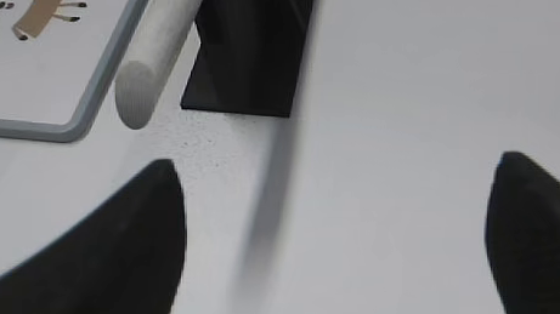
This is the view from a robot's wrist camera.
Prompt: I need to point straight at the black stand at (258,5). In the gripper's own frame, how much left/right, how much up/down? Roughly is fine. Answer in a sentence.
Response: It's 5 centimeters to the left and 5 centimeters down in the gripper's frame.

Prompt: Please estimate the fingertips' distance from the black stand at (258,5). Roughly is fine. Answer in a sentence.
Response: The black stand at (258,5) lies roughly 30 centimeters from the fingertips.

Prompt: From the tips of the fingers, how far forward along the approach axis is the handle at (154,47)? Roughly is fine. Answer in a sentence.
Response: Looking down the gripper's axis, the fingertips are behind the handle at (154,47) by 15 centimeters.

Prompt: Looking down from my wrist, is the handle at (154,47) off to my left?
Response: Yes

